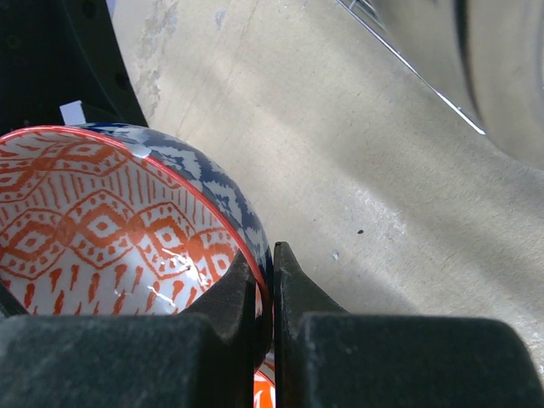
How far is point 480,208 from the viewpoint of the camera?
0.17m

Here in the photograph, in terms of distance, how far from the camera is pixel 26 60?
15.8 cm

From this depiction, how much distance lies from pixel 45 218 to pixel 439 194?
18.6 cm

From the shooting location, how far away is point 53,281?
158mm

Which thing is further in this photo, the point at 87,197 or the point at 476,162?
the point at 476,162

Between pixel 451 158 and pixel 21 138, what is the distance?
185 millimetres

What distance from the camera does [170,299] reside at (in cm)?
16.7

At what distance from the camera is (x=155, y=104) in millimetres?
469

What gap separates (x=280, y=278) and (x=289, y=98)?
203mm

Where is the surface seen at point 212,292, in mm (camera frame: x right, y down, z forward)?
(-15, 22, 91)

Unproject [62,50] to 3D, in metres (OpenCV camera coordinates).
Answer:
(-0.095, -0.069, 0.166)

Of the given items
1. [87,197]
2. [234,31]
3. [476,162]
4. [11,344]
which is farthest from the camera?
[234,31]

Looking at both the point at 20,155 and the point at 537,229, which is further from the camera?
the point at 537,229

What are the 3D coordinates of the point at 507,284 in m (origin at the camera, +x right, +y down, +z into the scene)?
(0.107, 0.037, 0.166)

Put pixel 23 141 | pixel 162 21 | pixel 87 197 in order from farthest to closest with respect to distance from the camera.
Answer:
pixel 162 21, pixel 87 197, pixel 23 141

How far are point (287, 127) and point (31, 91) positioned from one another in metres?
0.17

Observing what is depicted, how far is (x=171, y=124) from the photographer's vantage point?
43.4cm

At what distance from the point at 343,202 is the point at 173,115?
268mm

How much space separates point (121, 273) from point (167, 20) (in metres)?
0.37

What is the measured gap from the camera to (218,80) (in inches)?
13.89

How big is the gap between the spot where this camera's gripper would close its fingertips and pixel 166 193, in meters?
0.05

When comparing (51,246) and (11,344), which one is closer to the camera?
(11,344)

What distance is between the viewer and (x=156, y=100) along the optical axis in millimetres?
466

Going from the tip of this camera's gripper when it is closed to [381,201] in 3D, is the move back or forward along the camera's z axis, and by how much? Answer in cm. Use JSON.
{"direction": "forward", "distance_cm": 6.7}

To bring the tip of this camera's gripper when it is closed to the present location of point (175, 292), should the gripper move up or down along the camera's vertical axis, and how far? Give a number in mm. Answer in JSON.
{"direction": "down", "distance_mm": 23}

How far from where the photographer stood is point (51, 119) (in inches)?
6.76

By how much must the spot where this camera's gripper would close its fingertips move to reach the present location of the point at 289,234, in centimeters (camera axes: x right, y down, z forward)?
(1.6, 0.5, 12.9)
